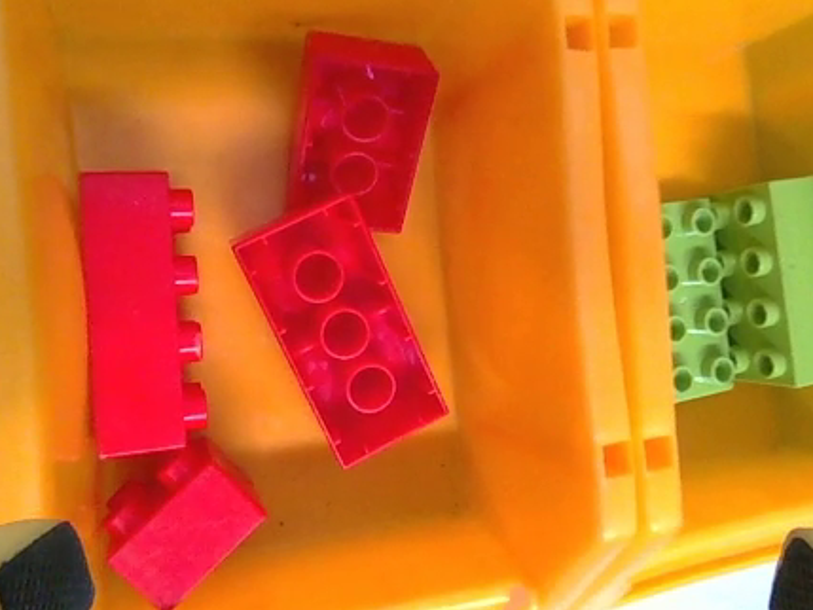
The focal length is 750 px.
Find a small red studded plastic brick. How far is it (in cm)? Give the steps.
Location: (144, 412)
Edge pixels: (134, 174), (151, 452)
Span in pixels = √((151 − 134)² + (452 − 174)²) = 279 px
Real span ≈ 6.3 cm
Distance = focal length × real span ÷ span in pixels = 750 × 6.3 ÷ 279 = 16.9 cm
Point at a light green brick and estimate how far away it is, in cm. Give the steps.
Location: (785, 341)
Edge pixels: (764, 184), (791, 385)
Span in pixels = √((791 − 764)² + (385 − 184)²) = 203 px
Real span ≈ 6.1 cm
Distance = focal length × real span ÷ span in pixels = 750 × 6.1 ÷ 203 = 22.5 cm
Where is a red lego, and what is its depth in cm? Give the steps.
Location: (313, 266)
Edge pixels: (289, 215), (399, 436)
Span in pixels = √((399 − 289)² + (436 − 215)²) = 247 px
Real span ≈ 6.3 cm
Distance = focal length × real span ÷ span in pixels = 750 × 6.3 ÷ 247 = 19.1 cm
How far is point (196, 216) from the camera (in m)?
0.201
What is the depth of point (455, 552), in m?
0.197
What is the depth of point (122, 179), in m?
0.167
